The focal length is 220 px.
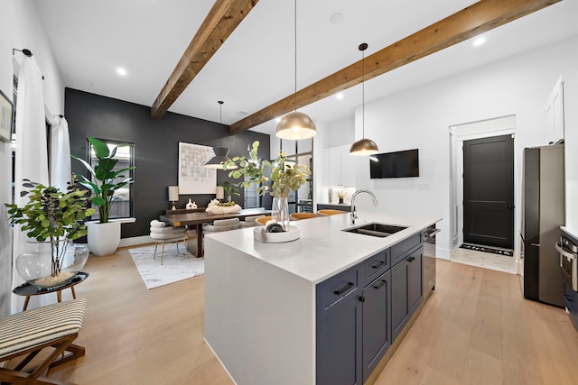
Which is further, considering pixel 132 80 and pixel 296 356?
pixel 132 80

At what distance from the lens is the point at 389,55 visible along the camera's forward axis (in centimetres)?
296

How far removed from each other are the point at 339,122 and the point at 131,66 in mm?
4701

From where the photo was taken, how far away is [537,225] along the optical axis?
2445 millimetres

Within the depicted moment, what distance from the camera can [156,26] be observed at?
263 cm

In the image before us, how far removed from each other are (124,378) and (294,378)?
1294 millimetres

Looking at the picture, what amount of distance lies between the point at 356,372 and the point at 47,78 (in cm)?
452

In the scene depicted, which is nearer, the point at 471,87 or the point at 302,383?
the point at 302,383

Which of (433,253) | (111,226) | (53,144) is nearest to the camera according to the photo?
(433,253)

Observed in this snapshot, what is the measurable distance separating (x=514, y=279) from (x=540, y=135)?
201 cm

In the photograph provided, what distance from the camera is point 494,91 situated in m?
3.39

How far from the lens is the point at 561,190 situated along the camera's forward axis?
2312mm

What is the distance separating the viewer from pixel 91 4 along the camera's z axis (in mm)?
2309

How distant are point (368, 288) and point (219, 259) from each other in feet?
3.37

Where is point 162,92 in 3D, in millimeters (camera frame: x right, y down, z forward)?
(-2408, -1902, 4203)

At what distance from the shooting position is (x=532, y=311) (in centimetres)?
228

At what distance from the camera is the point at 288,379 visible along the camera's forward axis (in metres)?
1.04

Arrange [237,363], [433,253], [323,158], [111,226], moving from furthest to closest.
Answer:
[323,158]
[111,226]
[433,253]
[237,363]

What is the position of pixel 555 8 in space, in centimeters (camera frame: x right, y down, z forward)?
(285, -196, 236)

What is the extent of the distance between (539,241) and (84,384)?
427cm

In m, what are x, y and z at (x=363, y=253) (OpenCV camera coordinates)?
(0.43, 0.36, 1.29)

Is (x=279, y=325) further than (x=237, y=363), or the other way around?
(x=237, y=363)

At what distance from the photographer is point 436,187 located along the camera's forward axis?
13.0 feet
